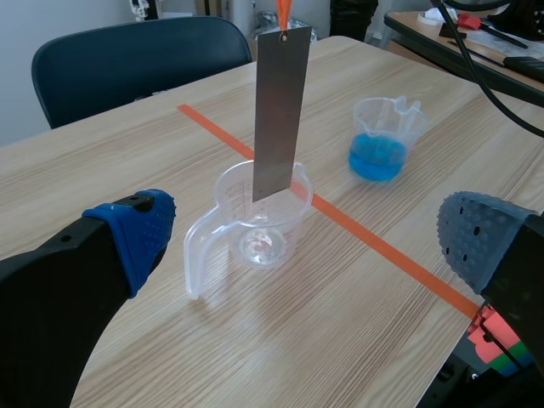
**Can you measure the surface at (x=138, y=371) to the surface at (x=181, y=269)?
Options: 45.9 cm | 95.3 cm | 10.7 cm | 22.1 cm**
10.7 cm

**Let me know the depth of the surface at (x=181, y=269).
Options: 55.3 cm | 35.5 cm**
35.5 cm

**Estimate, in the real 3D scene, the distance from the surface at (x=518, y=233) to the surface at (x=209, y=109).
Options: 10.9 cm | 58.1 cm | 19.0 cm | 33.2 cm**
58.1 cm

